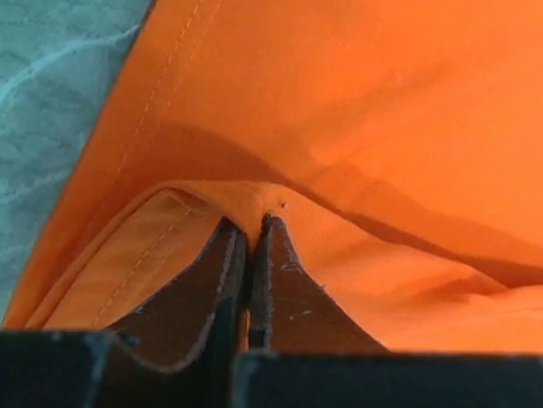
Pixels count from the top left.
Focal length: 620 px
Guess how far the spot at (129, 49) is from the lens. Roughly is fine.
7 in
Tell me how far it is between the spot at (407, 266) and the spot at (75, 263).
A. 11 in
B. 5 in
B
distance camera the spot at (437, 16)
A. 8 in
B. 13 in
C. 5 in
A
